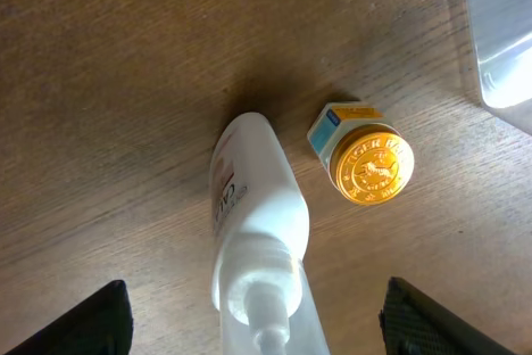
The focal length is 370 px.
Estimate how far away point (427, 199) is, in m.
0.251
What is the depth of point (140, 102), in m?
0.199
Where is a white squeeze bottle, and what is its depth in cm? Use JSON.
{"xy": [273, 338], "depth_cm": 10.2}
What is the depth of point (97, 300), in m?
0.080
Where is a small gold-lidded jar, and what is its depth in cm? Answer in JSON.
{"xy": [362, 148], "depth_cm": 16.9}
